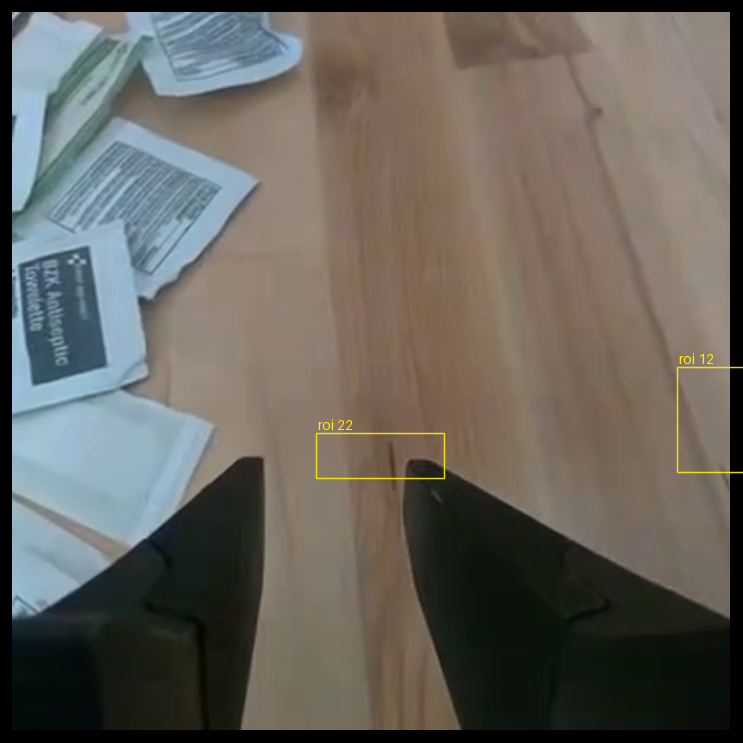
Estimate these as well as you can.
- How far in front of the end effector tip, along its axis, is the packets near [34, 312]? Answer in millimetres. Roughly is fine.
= 74
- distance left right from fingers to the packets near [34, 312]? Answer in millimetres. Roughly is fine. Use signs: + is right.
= -78
